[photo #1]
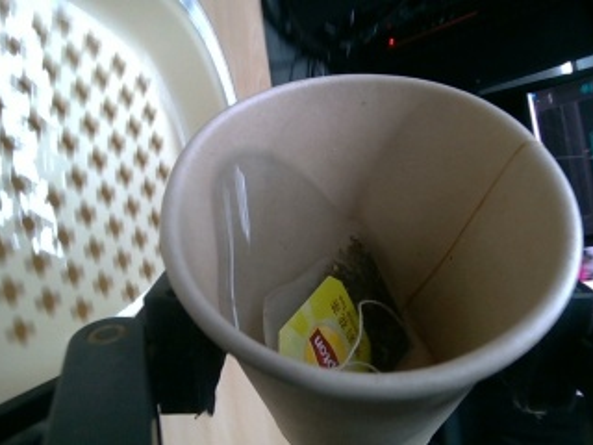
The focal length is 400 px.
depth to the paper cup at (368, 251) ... 0.145m
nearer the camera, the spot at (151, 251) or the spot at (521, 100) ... the spot at (151, 251)
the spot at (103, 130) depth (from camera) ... 0.264m
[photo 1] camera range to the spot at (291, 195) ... 0.115m
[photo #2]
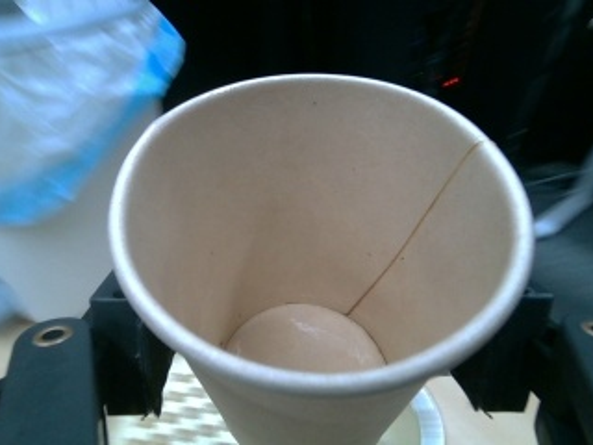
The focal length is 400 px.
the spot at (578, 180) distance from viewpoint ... 1.700m
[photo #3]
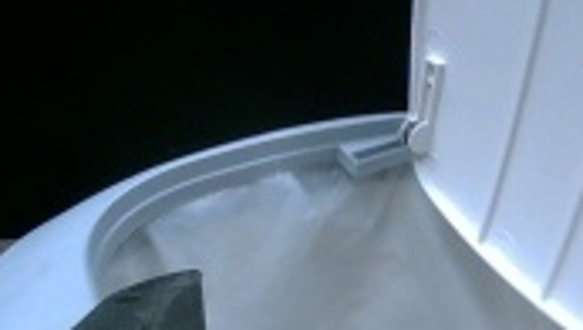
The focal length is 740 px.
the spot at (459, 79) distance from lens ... 0.246m
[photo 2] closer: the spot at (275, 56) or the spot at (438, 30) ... the spot at (275, 56)
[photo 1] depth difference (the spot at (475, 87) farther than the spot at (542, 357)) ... 1.382m
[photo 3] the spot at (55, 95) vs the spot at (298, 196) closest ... the spot at (298, 196)
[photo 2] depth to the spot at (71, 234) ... 0.298m
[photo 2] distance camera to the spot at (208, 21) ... 1.393m
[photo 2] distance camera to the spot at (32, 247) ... 0.287m
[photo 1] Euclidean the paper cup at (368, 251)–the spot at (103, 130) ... 0.204m
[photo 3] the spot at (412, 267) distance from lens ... 0.285m
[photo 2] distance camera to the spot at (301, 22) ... 1.500m
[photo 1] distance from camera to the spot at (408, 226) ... 0.120m
